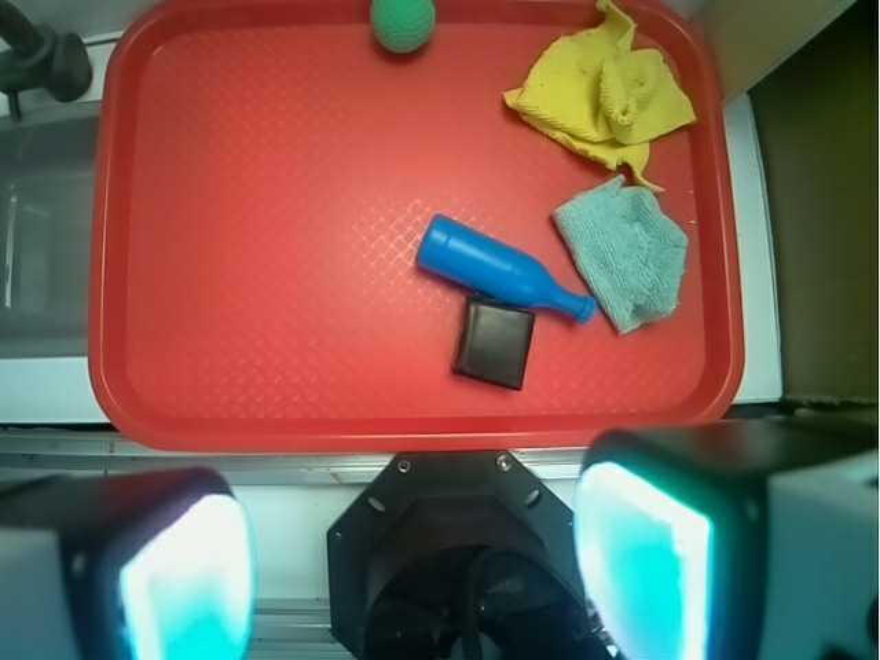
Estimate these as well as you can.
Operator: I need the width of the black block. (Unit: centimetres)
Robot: Around 4.2 cm
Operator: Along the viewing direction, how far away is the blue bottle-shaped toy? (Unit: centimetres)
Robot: Around 26.6 cm
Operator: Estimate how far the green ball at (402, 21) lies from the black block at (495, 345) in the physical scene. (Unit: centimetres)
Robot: Around 20.4 cm
